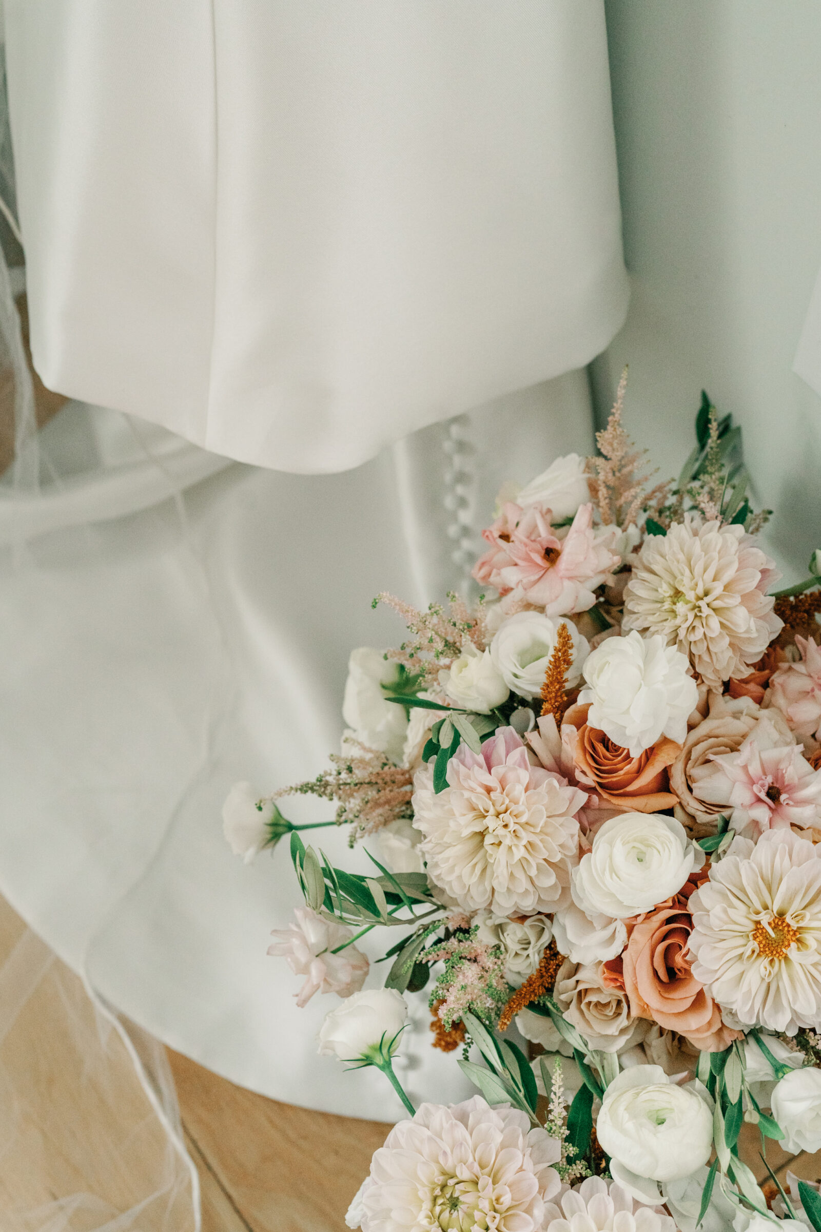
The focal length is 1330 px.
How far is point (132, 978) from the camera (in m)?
0.865
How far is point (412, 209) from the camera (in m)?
0.681
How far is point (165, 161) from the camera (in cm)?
68.5
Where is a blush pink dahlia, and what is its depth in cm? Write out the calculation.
Location: (499, 828)
Edge pixels: (457, 752), (543, 909)
Size in the image = √((543 - 457)² + (909 - 752)²) = 179 px
Physical size ≈ 7.9 cm
Depth = focal length × physical size / size in the image = 1330 × 7.9 / 179 = 58.7 cm
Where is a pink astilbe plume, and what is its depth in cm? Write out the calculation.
Location: (621, 472)
Edge pixels: (624, 368), (627, 526)
Size in the image = √((627 - 624)² + (526 - 368)²) = 158 px
Physical size ≈ 8.2 cm
Depth = focal length × physical size / size in the image = 1330 × 8.2 / 158 = 69.0 cm
